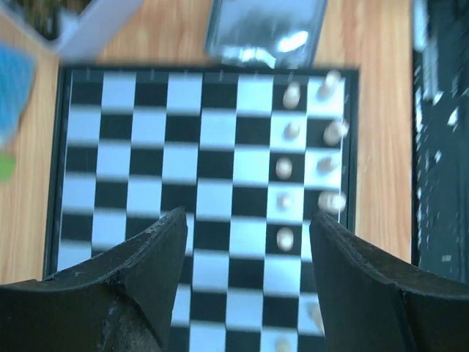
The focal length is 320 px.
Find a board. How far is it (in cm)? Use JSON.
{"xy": [171, 142], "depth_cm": 32.5}
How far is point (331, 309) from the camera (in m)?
0.109
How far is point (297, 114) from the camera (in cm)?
31.9
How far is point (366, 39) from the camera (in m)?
0.340
